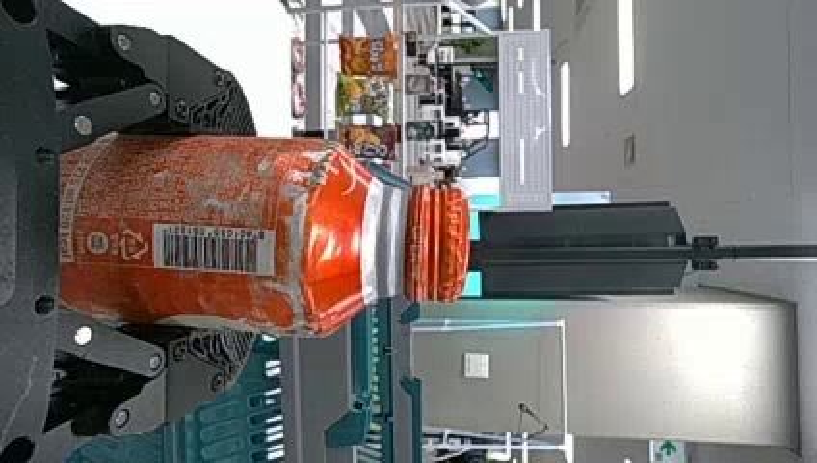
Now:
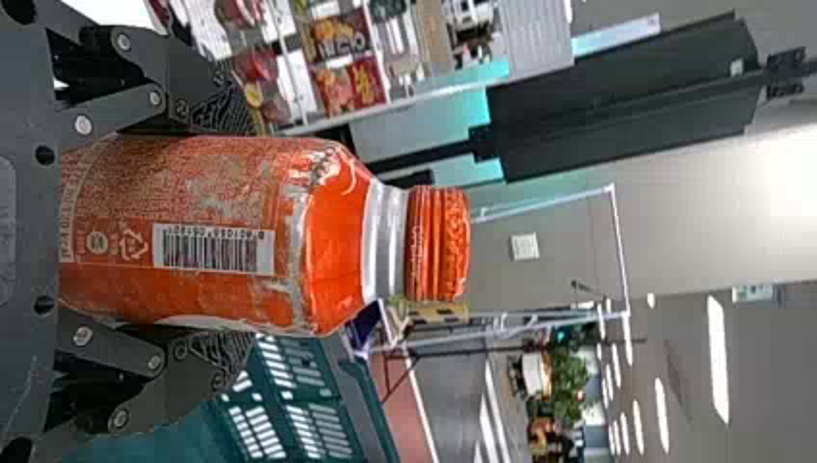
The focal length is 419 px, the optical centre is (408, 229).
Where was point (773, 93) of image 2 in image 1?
[697, 265]
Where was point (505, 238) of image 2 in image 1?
[460, 354]
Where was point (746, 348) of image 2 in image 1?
out of view
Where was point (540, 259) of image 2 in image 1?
[488, 380]
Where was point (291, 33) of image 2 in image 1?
[332, 129]
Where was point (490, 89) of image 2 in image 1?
[483, 214]
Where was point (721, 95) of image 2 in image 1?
[660, 259]
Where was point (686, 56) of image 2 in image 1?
[636, 224]
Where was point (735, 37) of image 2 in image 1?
[668, 218]
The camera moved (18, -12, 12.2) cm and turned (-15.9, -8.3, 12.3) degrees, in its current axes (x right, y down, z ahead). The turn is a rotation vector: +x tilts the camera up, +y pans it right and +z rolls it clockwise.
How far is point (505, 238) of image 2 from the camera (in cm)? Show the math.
Match in image 1: (460, 354)
Lens distortion: small
Without the rotation = (460, 354) rotated by (15.9, 8.3, -12.3) degrees = (533, 217)
Shift in x = 533 - 505 = 28 px
Pixels from centre = 533 - 408 = 125 px
Depth = (focal length · move right - pixels from centre · move ahead) / shift = (419 · 18 - 125 · 12.2) / 28 = (7542 - 1525) / 28 = 6017 / 28 = 214.9 cm
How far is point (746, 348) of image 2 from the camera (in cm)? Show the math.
Match in image 1: out of view, so can't triangulate
Depth by eye ≈ 298.3 cm
